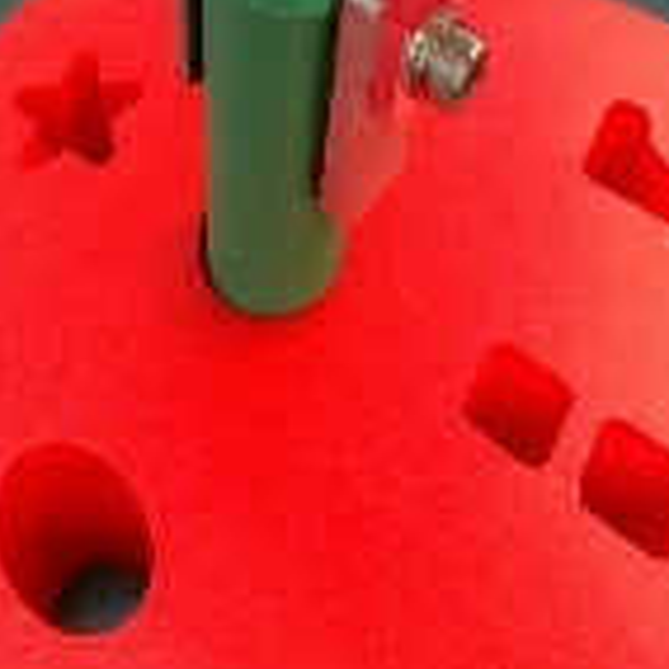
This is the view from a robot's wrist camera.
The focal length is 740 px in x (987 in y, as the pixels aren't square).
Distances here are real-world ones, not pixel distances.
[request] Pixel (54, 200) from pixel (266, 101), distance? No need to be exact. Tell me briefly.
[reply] Roughly 8 cm.
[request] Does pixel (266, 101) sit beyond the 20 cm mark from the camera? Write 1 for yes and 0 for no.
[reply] 0
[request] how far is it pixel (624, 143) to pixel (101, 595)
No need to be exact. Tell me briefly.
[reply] roughly 16 cm
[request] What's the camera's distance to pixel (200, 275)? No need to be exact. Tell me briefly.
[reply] Looks like 17 cm.
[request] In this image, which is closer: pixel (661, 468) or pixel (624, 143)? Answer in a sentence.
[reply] Pretty sure it's pixel (661, 468).
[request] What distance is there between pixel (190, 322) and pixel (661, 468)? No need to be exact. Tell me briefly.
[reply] About 10 cm, straight-line.
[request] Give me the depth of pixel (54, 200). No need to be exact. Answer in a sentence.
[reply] Its depth is about 18 cm.
